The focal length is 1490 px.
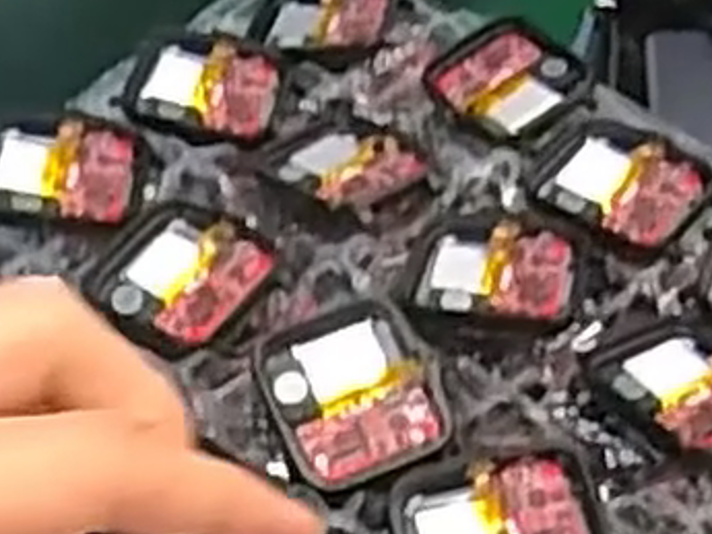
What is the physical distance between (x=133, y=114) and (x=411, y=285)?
0.100m

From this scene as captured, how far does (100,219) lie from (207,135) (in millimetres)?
38

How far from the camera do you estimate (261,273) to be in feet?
1.191

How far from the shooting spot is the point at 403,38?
0.448 meters

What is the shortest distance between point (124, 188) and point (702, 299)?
153 mm

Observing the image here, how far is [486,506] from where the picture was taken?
0.312m

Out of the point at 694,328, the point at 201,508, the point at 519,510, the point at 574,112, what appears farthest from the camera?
the point at 574,112

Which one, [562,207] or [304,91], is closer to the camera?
[562,207]

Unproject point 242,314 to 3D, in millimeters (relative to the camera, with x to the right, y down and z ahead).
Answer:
(-27, 11, 361)

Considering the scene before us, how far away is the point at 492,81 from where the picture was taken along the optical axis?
416 mm

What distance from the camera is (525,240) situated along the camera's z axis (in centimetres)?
36.6

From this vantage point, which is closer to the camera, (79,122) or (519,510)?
(519,510)

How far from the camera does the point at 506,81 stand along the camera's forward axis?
16.29 inches

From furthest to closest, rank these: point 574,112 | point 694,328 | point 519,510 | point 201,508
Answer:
1. point 574,112
2. point 694,328
3. point 519,510
4. point 201,508

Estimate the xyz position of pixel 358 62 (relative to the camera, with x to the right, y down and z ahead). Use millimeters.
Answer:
(1, -59, 427)

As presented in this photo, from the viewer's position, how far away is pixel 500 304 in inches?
13.85

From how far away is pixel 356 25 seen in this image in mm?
442

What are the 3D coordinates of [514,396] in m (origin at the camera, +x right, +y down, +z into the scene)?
(0.036, 0.030, 0.339)

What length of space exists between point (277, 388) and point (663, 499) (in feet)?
0.291

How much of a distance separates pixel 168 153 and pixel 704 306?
14.7cm

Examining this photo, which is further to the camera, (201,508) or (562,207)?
(562,207)

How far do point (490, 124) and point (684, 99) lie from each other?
0.138m

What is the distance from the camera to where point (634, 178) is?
38.2 cm
